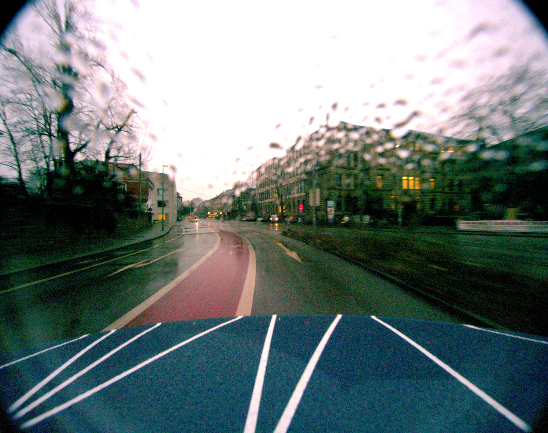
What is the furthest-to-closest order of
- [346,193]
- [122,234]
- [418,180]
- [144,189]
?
[418,180]
[346,193]
[144,189]
[122,234]

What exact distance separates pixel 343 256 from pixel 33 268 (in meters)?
11.3

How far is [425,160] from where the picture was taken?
43763 millimetres

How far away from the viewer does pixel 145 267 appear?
7.03 m

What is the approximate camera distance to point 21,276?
20.7ft

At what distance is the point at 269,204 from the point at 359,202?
31031 mm

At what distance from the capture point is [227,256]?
8.61 m

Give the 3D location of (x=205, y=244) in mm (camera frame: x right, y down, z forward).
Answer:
(-4653, 1687, 12827)

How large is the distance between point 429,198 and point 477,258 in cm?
5067

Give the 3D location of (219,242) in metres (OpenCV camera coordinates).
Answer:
(-3.93, 1.67, 13.54)

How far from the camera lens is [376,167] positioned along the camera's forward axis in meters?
39.7

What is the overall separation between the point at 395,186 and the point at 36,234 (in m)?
51.1

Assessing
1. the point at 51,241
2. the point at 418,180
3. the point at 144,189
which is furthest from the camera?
the point at 418,180

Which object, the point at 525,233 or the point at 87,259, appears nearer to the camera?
the point at 87,259

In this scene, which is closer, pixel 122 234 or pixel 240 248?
pixel 240 248

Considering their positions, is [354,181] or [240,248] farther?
[354,181]

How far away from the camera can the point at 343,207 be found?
128ft

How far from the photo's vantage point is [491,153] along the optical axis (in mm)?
25819

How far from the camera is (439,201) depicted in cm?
4458

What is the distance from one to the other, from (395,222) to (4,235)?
120 feet

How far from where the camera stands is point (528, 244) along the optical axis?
1674 cm

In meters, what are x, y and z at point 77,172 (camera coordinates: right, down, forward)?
(-20.64, -4.84, 20.15)

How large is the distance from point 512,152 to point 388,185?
18002mm
